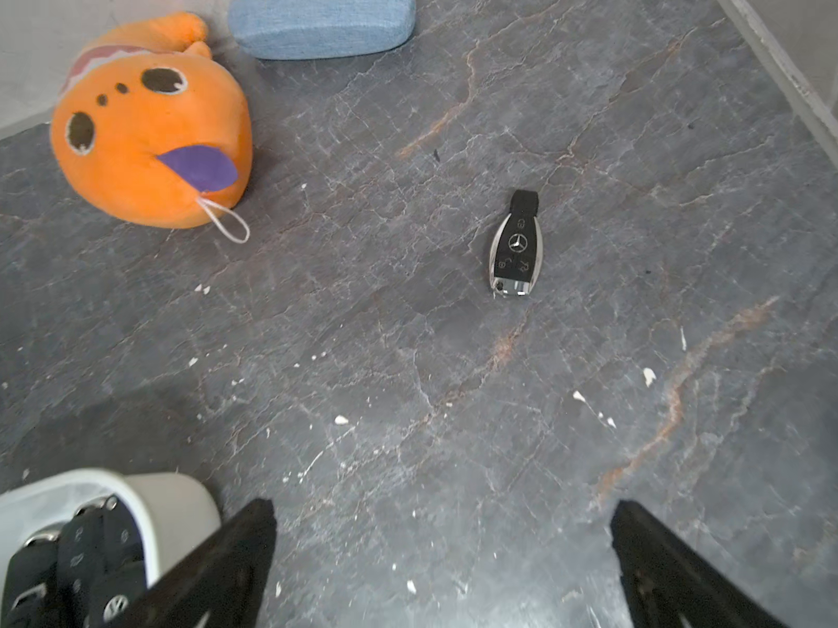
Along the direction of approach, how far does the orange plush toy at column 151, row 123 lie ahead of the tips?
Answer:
16 cm
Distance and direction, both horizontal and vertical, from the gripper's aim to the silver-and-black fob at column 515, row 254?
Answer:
right: 4 cm, up: 1 cm
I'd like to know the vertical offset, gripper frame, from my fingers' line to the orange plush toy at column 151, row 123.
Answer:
up: 9 cm
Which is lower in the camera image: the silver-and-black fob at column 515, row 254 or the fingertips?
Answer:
the fingertips
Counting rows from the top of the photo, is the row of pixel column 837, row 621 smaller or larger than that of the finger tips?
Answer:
larger
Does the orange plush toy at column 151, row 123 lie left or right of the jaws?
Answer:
left
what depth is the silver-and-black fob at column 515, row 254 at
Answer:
24 cm
